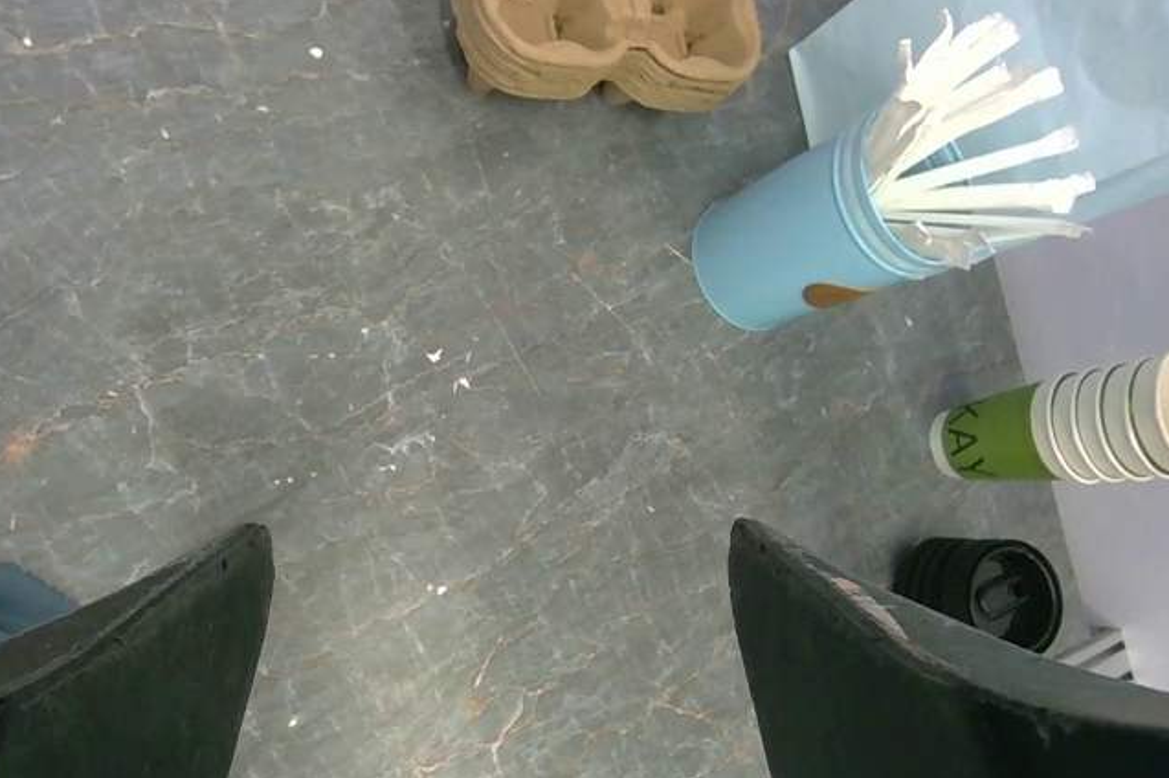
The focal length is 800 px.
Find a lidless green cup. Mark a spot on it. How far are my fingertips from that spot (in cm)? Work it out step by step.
Where the fingertips would meet: at (496, 535), depth ≈ 14.9 cm
Lidless green cup: at (993, 433), depth ≈ 63.4 cm
Ahead = object depth − fingertip depth = 63.4 − 14.9 = 48.5 cm
Right of the fingertips ≈ 39.4 cm
Down from the fingertips ≈ -2.0 cm
Total distance = √(ahead² + right² + down²) = √(48.5² + 39.4² + (-2.0)²) = 62.5 cm
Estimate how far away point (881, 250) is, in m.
0.477
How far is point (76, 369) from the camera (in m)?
0.410
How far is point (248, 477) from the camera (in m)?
0.440
